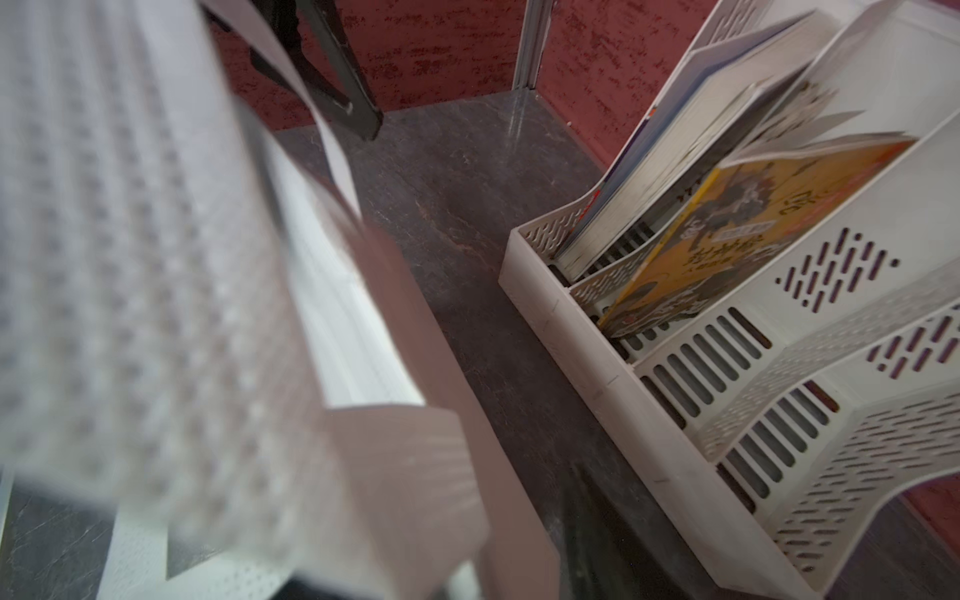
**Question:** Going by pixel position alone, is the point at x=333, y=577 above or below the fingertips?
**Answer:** below

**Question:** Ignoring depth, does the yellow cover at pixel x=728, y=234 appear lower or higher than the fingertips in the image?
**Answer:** higher

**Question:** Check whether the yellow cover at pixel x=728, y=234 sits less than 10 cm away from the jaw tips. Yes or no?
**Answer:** no

